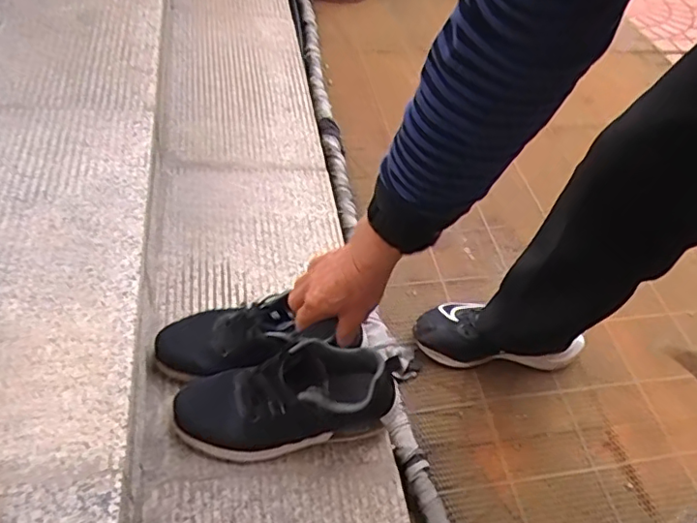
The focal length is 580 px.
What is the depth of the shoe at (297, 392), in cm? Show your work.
Edge pixels: (173, 423), (393, 370)
Actual size across the line of sight ≈ 27.3 cm
Size in the image = √((393 - 173)² + (423 - 370)²) = 226 px
Depth = focal length × actual size / size in the image = 580 × 27.3 / 226 = 70.1 cm
